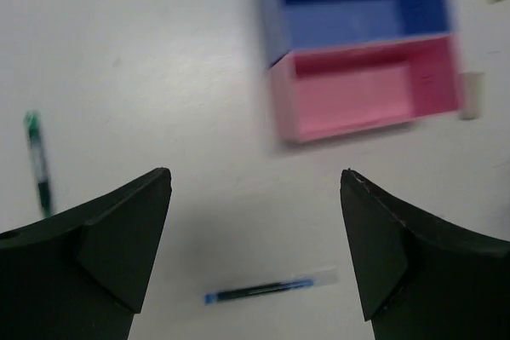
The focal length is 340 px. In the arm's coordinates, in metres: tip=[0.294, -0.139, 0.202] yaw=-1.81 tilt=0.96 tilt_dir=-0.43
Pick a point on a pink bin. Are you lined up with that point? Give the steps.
Pink bin: at (366, 94)
Going straight down, the gripper lands at: (212, 163)
Gap right in the picture ~ 0.165 m
Gap up in the picture ~ 0.076 m
Picture right, in the arm's axes = (cos(yaw), sin(yaw)) = (cos(-1.81), sin(-1.81)) = (-0.237, -0.972)
Picture up, in the arm's axes = (-sin(yaw), cos(yaw)) = (0.972, -0.237)
Move = gap right * picture right + gap up * picture up = 0.165 * (-0.237, -0.972) + 0.076 * (0.972, -0.237) = (0.035, -0.178) m
New position = tip + move = (0.294, -0.139) + (0.035, -0.178) = (0.329, -0.317) m
Distance to move = sqrt(0.035**2 + (-0.178)**2) = 0.181 m
Lined up (within 0.02 m)? 0.181 >= 0.02, so no
